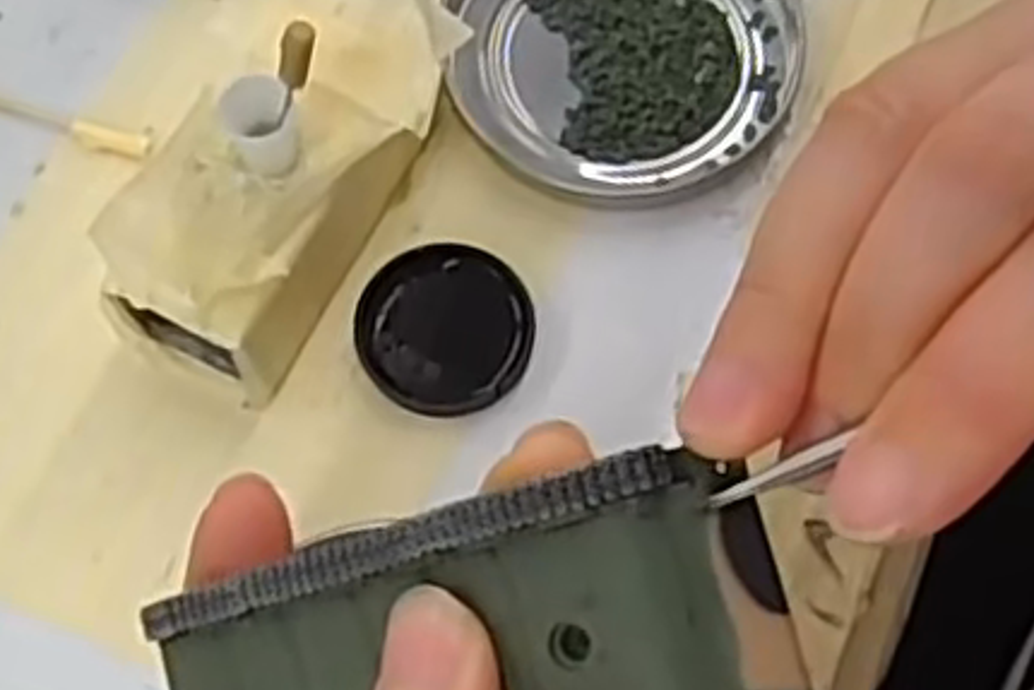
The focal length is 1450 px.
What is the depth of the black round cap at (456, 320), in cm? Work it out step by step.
Edge pixels: (353, 328), (536, 328)
Physical size ≈ 3.8 cm
Size in the image = 536 − 353 = 183 px
Depth = focal length × physical size / size in the image = 1450 × 3.8 / 183 = 30.1 cm
